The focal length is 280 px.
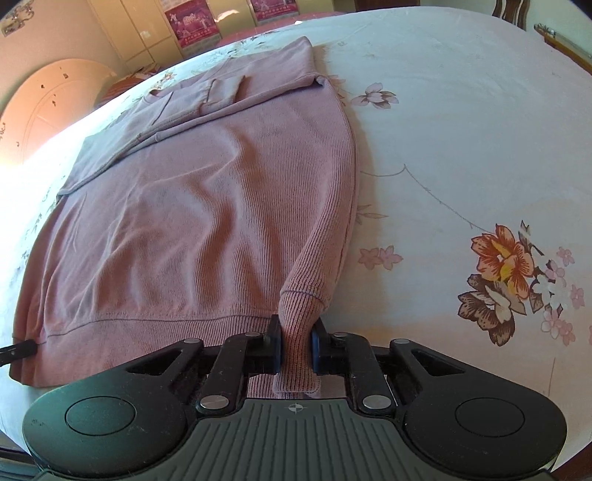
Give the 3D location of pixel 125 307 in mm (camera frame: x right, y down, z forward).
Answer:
(-142, 43, 197)

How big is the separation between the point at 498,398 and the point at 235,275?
6.69 inches

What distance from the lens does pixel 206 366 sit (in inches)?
3.23

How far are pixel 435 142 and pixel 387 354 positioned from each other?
21.1 centimetres

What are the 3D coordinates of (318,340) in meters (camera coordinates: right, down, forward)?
(0.009, 0.032, 0.101)

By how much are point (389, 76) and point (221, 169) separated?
245 mm

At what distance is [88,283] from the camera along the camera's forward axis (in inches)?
8.98

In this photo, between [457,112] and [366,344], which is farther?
[457,112]

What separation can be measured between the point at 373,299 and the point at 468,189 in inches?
4.78

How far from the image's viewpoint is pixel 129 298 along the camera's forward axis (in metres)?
0.201

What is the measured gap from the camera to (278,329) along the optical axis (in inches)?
4.48

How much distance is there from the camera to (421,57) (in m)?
0.300

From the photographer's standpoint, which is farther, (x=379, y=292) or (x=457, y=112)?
(x=457, y=112)

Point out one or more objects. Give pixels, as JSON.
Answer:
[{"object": "round headboard", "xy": [40, 107]}]

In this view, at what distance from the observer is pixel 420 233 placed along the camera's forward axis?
0.177m

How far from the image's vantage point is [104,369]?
0.173 m

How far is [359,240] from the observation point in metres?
0.183

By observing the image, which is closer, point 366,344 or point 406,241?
point 366,344
